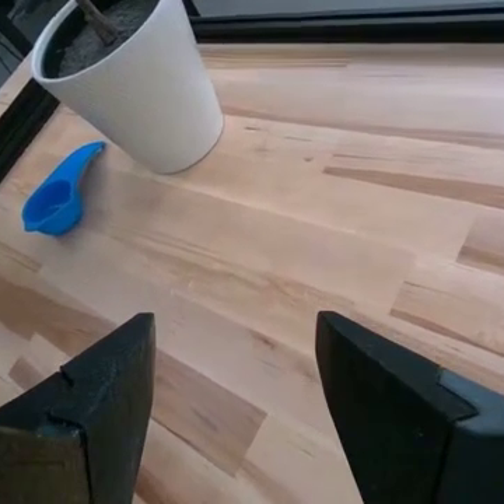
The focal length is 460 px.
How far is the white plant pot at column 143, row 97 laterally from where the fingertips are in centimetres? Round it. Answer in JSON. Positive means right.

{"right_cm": -5}

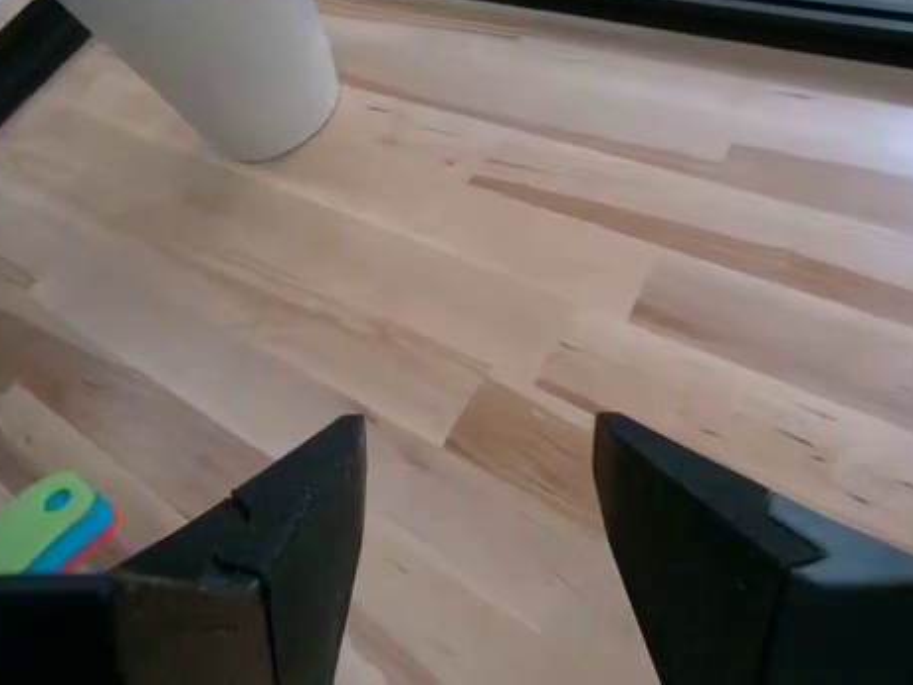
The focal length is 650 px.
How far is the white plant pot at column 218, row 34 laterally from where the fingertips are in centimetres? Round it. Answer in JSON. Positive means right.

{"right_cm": -11}

